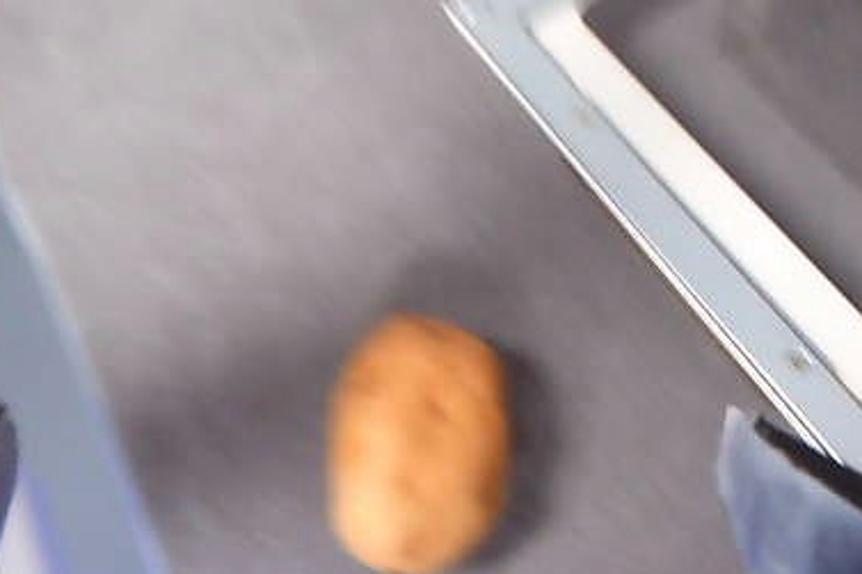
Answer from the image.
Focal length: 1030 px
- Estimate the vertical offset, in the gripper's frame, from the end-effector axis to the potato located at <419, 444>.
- 4.8 in down
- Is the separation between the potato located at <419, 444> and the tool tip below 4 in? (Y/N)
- N
